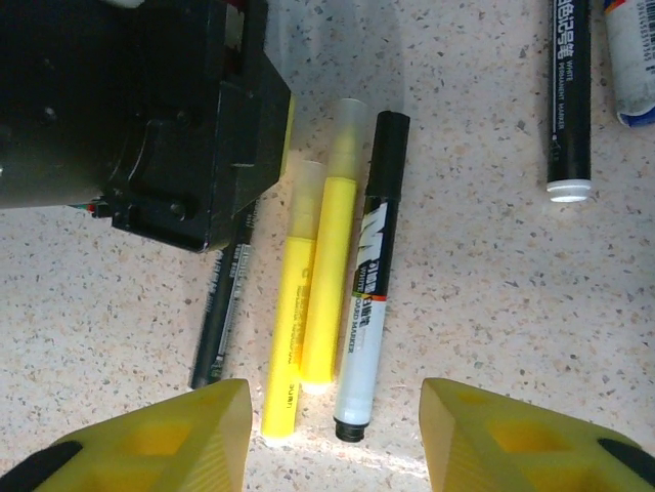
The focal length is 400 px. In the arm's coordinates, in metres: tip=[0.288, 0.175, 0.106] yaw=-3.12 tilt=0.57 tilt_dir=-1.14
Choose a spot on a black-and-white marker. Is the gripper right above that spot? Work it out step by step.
Black-and-white marker: pixel (366, 308)
Spot straight below the gripper: (382, 340)
Offset right in the image ≈ -0.006 m
Offset up in the image ≈ 0.014 m
Image right, in the arm's axes = (cos(yaw), sin(yaw)) = (cos(-3.12), sin(-3.12)) = (-1.000, -0.022)
Image up, in the arm's axes = (-sin(yaw), cos(yaw)) = (0.022, -1.000)
Move = offset right × image right + offset up × image up = -0.006 × (-1.000, -0.022) + 0.014 × (0.022, -1.000) = (0.006, -0.014) m
New position = tip + move = (0.288, 0.175) + (0.006, -0.014) = (0.294, 0.161) m
Length of the move = √(0.006² + (-0.014)²) = 0.015 m
Lined up (within 0.02 m)? 0.015 < 0.02, so yes
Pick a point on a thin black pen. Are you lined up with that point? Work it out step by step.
Thin black pen: pixel (223, 318)
Spot straight below the gripper: (382, 340)
Offset right in the image ≈ -0.077 m
Offset up in the image ≈ 0.008 m
Image right, in the arm's axes = (cos(yaw), sin(yaw)) = (cos(-3.12), sin(-3.12)) = (-1.000, -0.022)
Image up, in the arm's axes = (-sin(yaw), cos(yaw)) = (0.022, -1.000)
Move = offset right × image right + offset up × image up = -0.077 × (-1.000, -0.022) + 0.008 × (0.022, -1.000) = (0.077, -0.006) m
New position = tip + move = (0.288, 0.175) + (0.077, -0.006) = (0.365, 0.169) m
Length of the move = √(0.077² + (-0.006)²) = 0.077 m
Lined up (within 0.02 m)? 0.077 ≥ 0.02, so no
